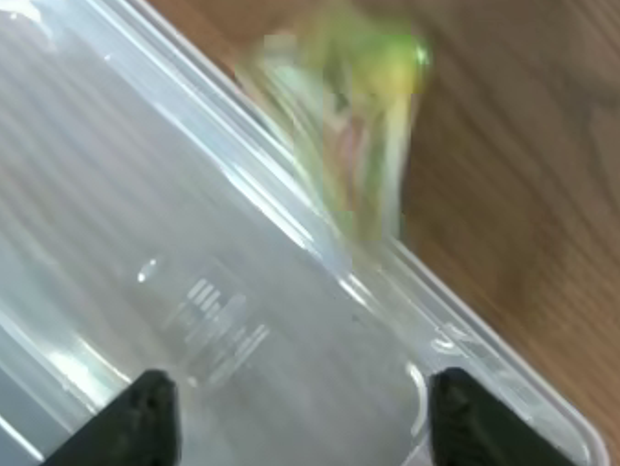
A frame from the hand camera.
Would the gripper still be short of the wrapper seen at column 338, row 116 after advancing 300 mm in the direction it points? True or false?
false
Operator question: is the wrapper seen at column 338, row 116 to the gripper's left in this view? True or false?
false
